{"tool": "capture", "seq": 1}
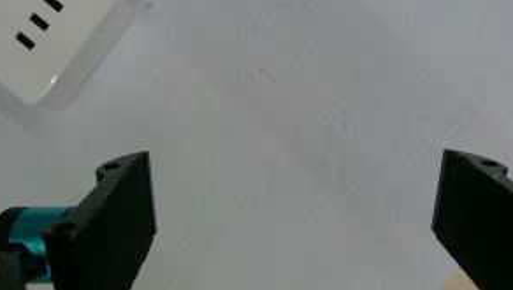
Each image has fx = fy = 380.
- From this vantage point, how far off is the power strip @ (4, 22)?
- About 0.223 m.
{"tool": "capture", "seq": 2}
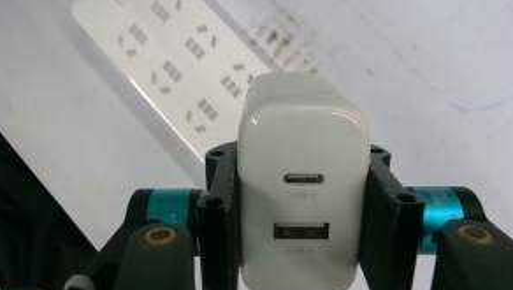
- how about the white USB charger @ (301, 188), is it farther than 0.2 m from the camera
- Nope.
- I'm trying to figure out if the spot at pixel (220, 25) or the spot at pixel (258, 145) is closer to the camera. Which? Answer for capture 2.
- The spot at pixel (258, 145).
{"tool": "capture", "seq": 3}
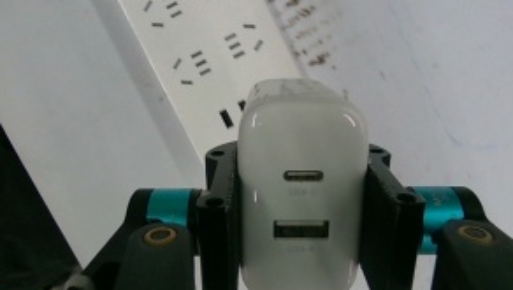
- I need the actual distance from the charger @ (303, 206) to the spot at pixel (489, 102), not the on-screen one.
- About 0.250 m.
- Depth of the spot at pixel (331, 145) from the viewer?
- About 0.090 m.
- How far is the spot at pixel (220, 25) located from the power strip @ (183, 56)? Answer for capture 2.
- About 0.037 m.
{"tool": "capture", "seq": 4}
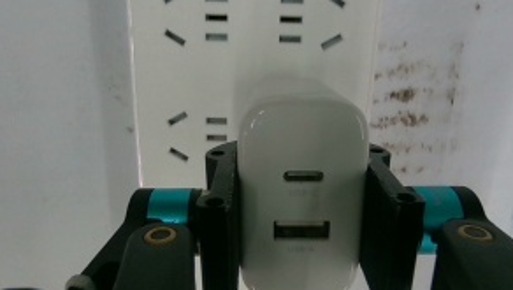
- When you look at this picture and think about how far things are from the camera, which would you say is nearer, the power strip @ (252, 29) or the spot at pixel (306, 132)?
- The spot at pixel (306, 132).
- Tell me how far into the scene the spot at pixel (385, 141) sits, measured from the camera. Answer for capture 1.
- About 0.249 m.
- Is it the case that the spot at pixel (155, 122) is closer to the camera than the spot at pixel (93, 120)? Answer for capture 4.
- Yep.
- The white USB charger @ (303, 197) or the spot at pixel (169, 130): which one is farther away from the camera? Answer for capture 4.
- The spot at pixel (169, 130).
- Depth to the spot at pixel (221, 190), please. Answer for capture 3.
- About 0.085 m.
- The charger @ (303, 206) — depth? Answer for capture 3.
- About 0.094 m.
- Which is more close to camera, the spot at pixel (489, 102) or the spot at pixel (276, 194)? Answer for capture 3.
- The spot at pixel (276, 194).
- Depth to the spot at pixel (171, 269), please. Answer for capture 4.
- About 0.062 m.
